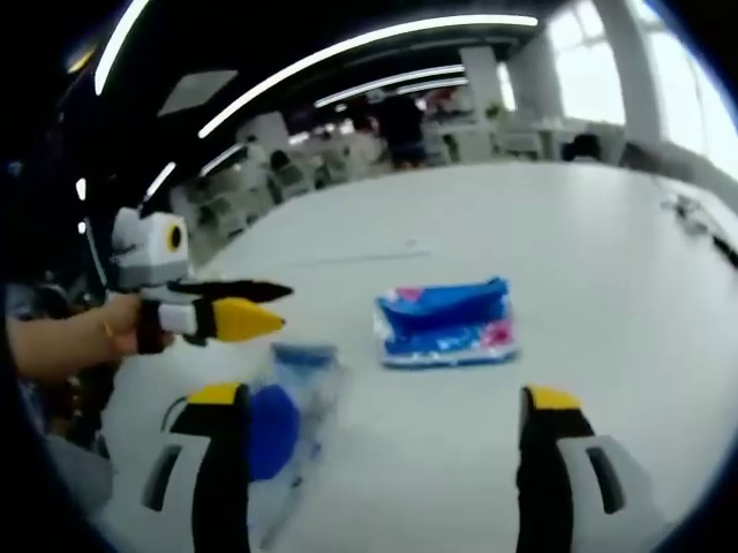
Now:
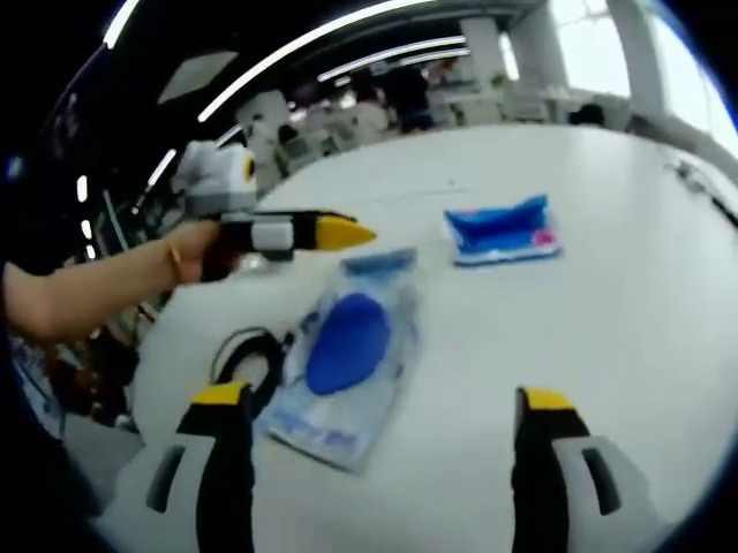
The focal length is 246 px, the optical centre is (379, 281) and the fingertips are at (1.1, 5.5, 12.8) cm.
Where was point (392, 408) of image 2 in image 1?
[293, 508]
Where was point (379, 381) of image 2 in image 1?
[280, 485]
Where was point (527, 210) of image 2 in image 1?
[481, 298]
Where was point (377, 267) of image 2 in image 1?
[299, 360]
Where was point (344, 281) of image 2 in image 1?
[271, 368]
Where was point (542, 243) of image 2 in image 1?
[494, 343]
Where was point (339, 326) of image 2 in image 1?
[259, 417]
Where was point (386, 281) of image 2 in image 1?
[305, 379]
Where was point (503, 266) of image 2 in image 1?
[441, 371]
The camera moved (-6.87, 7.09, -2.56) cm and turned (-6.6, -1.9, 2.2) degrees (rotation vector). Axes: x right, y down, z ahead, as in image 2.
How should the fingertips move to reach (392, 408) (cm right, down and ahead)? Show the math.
In image 1: (293, 508)
Lens distortion: too large to triangulate
Estimated depth ≈ 16.9 cm
Right of the camera ≈ 1.0 cm
Down from the camera ≈ 9.7 cm
Offset = (right, down, depth) - fingertips = (1.0, 9.7, 16.9) - (1.1, 5.5, 12.8) = (-0.1, 4.2, 4.1) cm
Between the fingers? no
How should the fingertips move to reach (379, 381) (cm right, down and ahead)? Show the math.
In image 1: (280, 485)
Lens distortion: too large to triangulate
Estimated depth ≈ 17.7 cm
Right of the camera ≈ 0.0 cm
Down from the camera ≈ 7.7 cm
Offset = (right, down, depth) - fingertips = (0.0, 7.7, 17.7) - (1.1, 5.5, 12.8) = (-1.1, 2.2, 4.9) cm
Between the fingers? no
